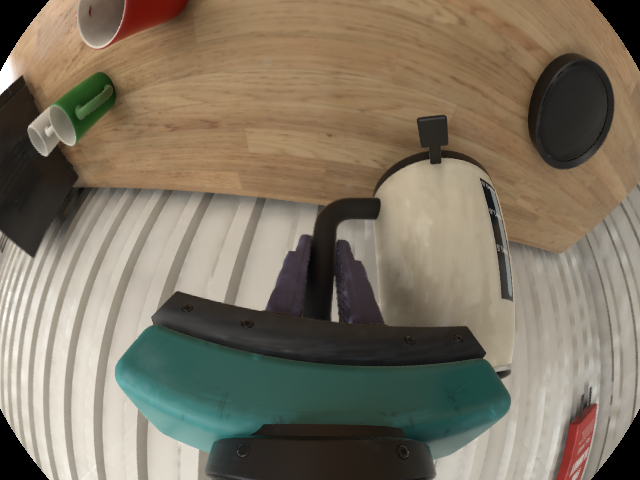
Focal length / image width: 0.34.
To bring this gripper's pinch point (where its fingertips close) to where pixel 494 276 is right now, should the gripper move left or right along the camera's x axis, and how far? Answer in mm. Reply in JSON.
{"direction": "right", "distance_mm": 121}

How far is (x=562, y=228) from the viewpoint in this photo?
292mm

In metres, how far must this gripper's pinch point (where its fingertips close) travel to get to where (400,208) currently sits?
0.08

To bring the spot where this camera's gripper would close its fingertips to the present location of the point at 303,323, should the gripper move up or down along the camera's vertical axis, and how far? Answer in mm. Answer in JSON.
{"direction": "down", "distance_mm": 21}

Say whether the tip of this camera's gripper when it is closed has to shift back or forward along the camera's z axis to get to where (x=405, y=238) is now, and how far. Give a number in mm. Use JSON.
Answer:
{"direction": "back", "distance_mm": 42}

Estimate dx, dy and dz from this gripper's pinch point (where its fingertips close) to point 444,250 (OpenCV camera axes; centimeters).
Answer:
(8.6, -0.1, -7.0)

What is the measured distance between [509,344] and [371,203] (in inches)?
6.99

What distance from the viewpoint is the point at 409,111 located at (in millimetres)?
206

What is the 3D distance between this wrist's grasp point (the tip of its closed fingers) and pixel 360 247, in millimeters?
165

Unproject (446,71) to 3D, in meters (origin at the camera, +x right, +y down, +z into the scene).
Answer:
(0.132, -0.176, 0.152)

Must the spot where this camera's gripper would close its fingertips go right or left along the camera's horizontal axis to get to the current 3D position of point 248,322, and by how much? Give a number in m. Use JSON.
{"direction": "left", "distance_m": 0.027}

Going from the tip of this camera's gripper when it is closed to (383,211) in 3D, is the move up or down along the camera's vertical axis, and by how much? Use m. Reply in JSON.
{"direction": "up", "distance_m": 0.036}

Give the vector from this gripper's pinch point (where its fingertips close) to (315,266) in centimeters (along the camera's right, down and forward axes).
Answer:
(-0.7, 1.3, -3.6)

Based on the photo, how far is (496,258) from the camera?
0.12 metres

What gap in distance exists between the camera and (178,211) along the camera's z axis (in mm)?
380

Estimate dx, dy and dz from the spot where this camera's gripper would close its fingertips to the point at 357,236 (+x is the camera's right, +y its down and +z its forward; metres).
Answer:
(0.062, -0.014, 0.168)

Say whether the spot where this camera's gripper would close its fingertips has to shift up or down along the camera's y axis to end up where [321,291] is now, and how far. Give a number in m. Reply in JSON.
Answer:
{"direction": "down", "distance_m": 0.030}

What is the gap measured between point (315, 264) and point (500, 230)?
0.16 m

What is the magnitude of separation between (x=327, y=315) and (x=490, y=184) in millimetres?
195

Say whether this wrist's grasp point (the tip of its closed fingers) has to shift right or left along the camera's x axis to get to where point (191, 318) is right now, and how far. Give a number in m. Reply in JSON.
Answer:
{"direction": "left", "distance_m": 0.047}
